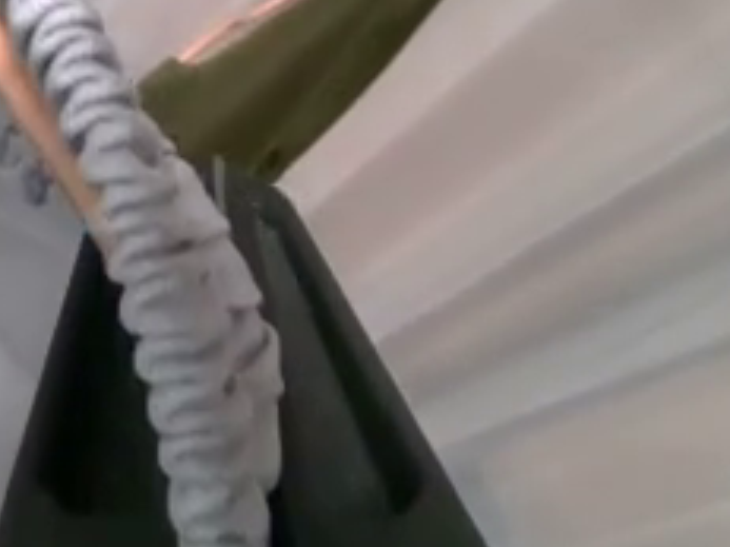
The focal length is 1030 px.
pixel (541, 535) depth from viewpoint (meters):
1.50
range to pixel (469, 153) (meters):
1.28
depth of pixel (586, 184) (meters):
1.22
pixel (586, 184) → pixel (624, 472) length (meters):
0.38
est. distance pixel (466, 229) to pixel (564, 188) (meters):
0.14
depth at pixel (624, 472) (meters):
1.37
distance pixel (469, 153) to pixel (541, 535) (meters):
0.56
